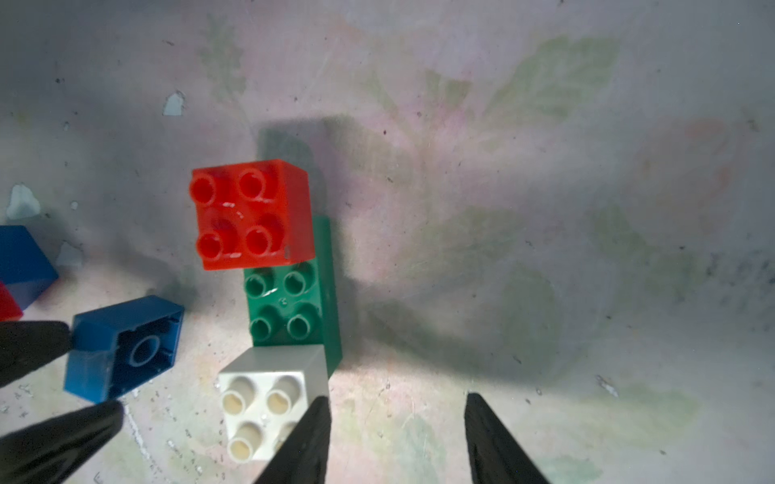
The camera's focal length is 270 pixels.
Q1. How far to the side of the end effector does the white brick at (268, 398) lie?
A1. 1.5 inches left.

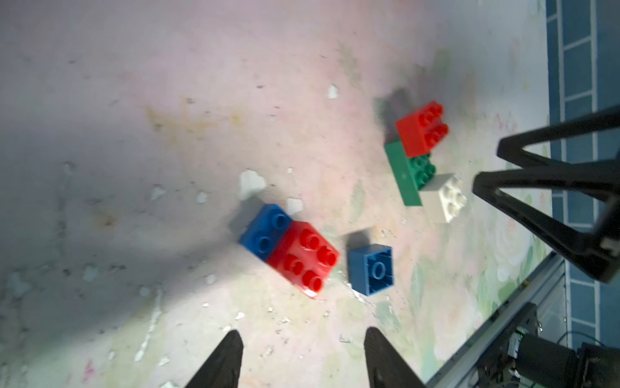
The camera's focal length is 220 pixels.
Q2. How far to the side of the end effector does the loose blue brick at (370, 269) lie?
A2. 2.1 inches right.

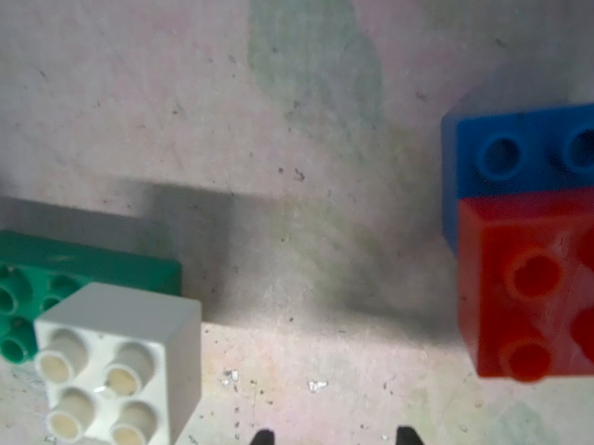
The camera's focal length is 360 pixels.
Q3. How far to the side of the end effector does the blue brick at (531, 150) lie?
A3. 1.7 inches right.

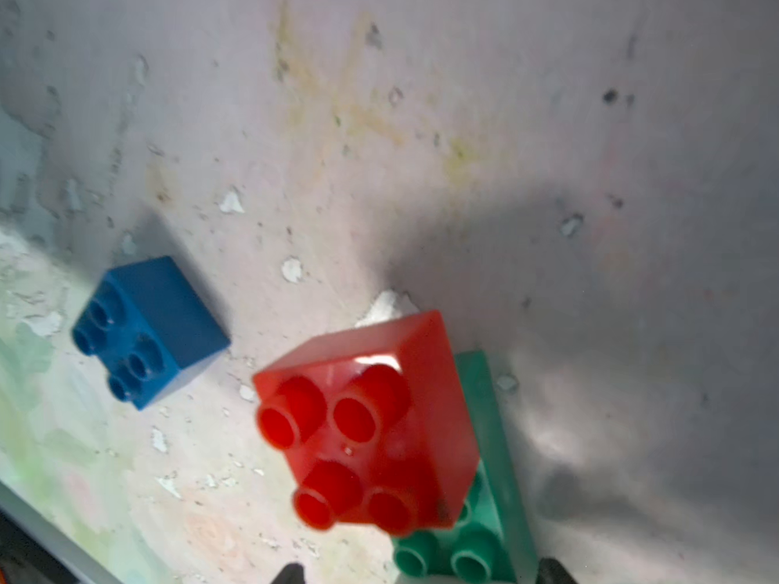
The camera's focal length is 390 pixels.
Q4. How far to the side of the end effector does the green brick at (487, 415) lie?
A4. 0.7 inches right.

